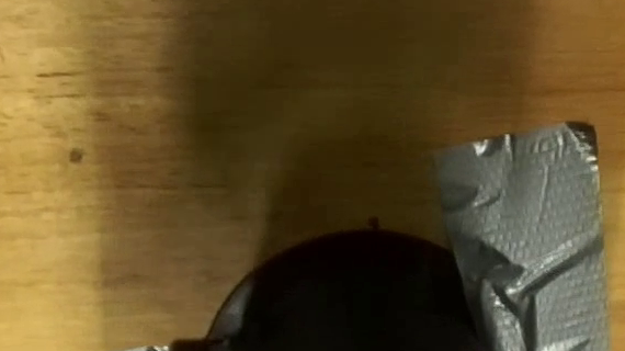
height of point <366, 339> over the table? about 5.0 centimetres
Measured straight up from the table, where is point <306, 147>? about 0.0 centimetres
